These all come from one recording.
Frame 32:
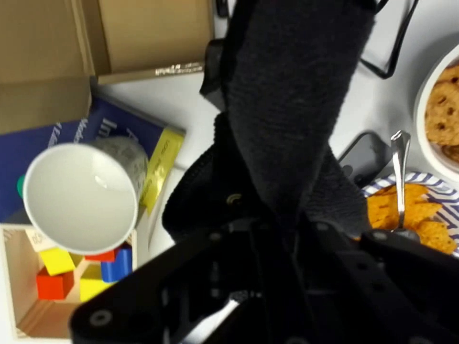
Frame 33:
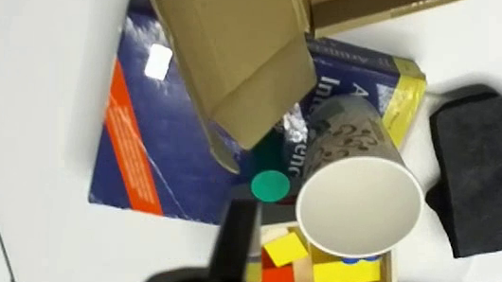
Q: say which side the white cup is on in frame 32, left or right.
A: left
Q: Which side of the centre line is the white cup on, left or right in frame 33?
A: right
